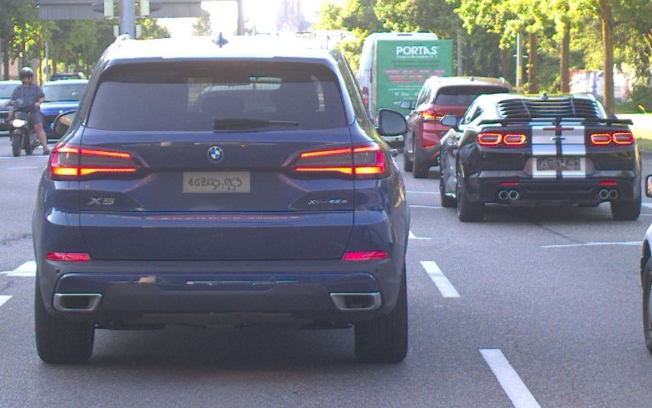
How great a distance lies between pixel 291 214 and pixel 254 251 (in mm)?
251

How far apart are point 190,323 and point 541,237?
11.8 m

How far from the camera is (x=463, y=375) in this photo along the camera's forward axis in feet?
40.5

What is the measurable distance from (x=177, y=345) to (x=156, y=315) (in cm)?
55

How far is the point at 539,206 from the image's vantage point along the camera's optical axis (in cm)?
2321

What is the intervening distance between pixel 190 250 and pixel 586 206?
12597 mm

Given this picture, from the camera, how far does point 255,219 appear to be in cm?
1113

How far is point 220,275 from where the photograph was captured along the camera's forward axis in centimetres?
1110

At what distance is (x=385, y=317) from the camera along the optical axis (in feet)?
37.2

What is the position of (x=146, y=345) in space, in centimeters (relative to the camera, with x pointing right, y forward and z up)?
(-89, 1144, -69)

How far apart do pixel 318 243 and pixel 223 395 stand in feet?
3.25

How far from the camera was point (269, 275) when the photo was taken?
11.2 meters

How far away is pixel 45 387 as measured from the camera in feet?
39.1

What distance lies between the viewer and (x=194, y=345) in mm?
11399

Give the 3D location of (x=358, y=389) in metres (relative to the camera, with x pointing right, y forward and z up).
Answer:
(0.16, 11.87, -0.94)

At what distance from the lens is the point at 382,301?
440 inches

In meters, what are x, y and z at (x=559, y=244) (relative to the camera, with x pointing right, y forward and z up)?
(2.15, 21.48, -0.37)

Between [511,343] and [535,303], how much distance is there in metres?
2.38
